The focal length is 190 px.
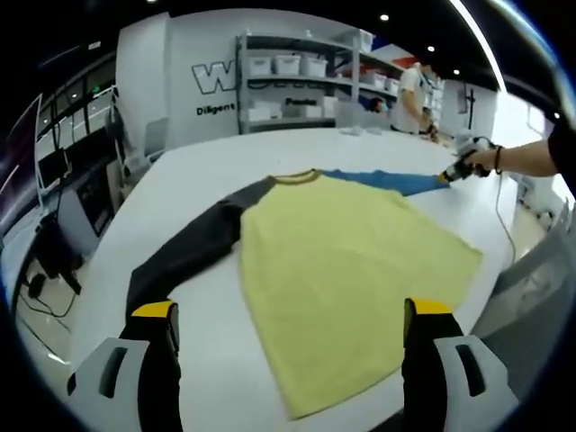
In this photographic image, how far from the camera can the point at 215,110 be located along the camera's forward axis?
215.6cm

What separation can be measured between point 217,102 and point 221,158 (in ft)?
7.002

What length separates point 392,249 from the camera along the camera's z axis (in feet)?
0.821

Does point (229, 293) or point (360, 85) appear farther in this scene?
point (360, 85)

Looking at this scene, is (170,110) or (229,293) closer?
(229,293)

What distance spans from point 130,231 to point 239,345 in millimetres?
323

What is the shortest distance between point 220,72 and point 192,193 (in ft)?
8.159

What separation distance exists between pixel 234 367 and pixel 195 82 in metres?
2.816

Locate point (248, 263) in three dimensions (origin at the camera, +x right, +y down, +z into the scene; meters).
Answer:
(-0.055, 0.061, 0.236)

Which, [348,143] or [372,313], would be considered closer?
[372,313]

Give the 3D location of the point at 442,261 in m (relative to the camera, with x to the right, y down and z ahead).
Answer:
(0.231, 0.070, 0.220)

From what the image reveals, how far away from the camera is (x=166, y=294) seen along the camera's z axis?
0.187 metres

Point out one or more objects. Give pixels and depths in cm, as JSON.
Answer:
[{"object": "white table", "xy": [193, 180], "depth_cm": 47.5}, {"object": "dark sleeve", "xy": [184, 256], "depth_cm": 23.0}, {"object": "blue sleeve", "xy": [387, 180], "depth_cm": 45.1}]

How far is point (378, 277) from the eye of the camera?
211 millimetres

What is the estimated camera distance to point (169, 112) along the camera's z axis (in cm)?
185.5

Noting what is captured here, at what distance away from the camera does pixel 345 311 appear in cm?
17.8

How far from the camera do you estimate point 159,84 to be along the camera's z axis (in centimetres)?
143.9

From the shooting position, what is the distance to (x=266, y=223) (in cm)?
30.5
